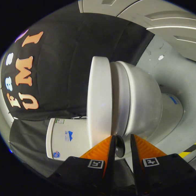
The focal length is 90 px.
From where this photo was taken, how far away is the surface at (45, 91) (cm)? Round it. Spell it out.
Answer: One hundred four centimetres
Depth to the surface at (111, 39), please. Report lengths in cm. Round it. Spell it out.
Answer: Sixty-nine centimetres
Distance of the surface at (74, 58) from the lens (cm)? Round it. Spell it out.
Answer: Eighty-one centimetres
From where this photo was taken, how far away is the surface at (72, 96) (cm)? Round it. Spell it out.
Answer: One hundred twenty-two centimetres
Under 200 centimetres from the camera, the surface at (78, 49)?
Answer: Yes
